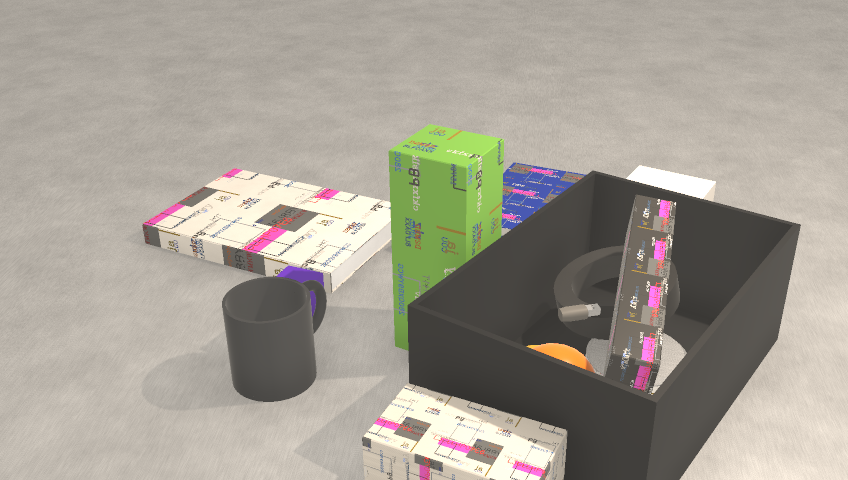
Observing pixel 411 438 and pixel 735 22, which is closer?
pixel 411 438

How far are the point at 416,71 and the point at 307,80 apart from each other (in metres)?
0.18

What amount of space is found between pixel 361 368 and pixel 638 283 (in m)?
0.26

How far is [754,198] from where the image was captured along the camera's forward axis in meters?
1.12

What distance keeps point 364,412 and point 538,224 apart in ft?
0.74

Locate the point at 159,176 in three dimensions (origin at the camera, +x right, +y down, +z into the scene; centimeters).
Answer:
(-34.1, -8.2, 120.0)

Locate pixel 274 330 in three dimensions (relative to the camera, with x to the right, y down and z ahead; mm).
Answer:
(-122, 74, 758)

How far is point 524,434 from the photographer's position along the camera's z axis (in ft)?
2.10

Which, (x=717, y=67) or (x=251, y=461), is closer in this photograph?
(x=251, y=461)

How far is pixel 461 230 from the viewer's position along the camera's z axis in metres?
0.76

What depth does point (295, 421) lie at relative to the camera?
2.520ft

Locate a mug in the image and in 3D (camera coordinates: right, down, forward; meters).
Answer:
[273, 345], at (-0.124, 0.087, 0.764)

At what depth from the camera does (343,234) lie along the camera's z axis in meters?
1.00

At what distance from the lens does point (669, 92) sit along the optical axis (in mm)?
1456

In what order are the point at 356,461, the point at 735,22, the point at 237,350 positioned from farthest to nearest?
the point at 735,22 → the point at 237,350 → the point at 356,461

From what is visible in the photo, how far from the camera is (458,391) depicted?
0.70 meters

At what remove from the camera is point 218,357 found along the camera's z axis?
33.41 inches

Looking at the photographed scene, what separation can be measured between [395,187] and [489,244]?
0.10 metres
